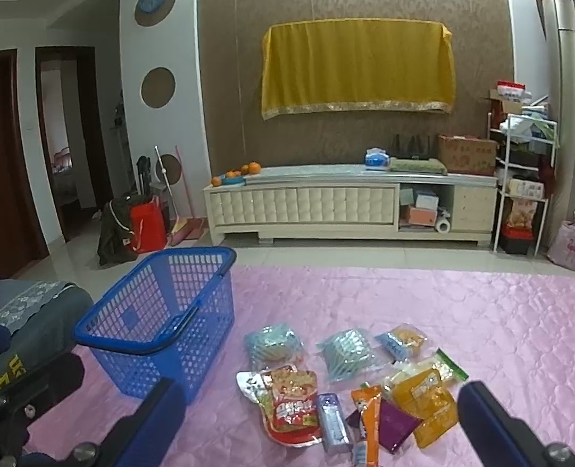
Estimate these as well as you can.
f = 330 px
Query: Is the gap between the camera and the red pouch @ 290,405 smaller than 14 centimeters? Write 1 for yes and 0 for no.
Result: 0
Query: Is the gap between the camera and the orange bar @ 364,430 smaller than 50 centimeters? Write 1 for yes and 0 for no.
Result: 1
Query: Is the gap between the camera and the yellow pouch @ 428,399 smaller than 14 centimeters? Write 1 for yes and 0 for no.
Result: 0
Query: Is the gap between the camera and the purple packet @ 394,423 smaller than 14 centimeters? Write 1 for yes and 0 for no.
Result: 0
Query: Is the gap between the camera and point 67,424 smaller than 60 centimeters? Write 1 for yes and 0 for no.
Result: 1
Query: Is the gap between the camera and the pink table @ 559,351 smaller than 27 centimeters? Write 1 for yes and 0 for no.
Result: 0
